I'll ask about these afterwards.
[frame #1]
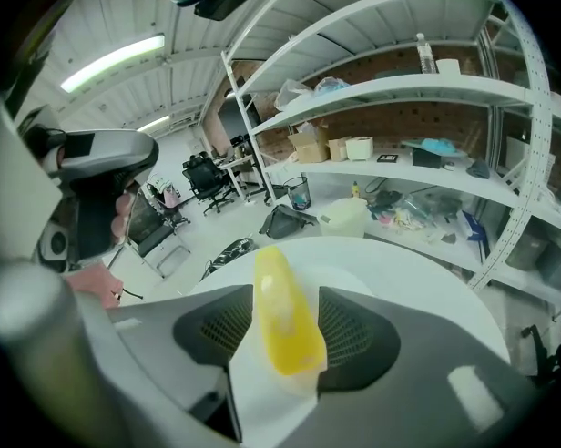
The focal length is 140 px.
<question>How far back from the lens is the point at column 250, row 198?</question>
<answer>2.45 m.</answer>
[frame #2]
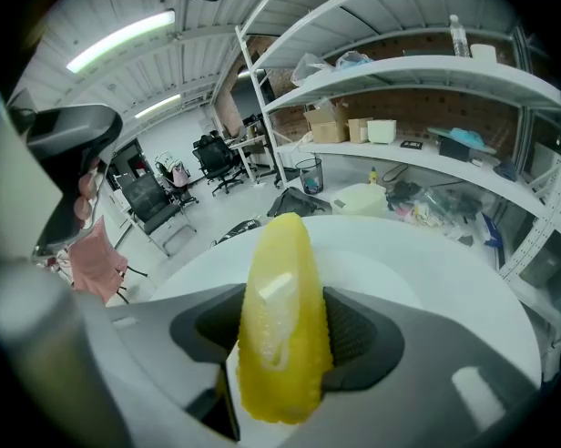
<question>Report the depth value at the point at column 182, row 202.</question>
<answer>2.44 m.</answer>
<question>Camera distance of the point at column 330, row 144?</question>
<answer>0.81 m.</answer>
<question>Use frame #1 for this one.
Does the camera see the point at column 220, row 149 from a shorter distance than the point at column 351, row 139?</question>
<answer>Nope.</answer>
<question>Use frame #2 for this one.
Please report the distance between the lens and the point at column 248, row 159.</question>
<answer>3.09 m.</answer>
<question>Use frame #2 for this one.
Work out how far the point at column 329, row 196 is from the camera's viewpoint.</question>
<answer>1.07 m.</answer>
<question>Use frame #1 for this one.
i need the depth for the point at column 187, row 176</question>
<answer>3.23 m.</answer>
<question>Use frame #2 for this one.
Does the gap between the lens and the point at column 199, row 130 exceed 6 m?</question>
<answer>Nope.</answer>
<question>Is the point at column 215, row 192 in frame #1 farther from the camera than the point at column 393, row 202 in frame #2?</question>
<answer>Yep.</answer>
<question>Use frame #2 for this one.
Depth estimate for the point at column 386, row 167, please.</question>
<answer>0.95 m.</answer>
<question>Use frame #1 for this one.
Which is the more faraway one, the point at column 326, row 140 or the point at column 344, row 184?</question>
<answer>The point at column 344, row 184.</answer>
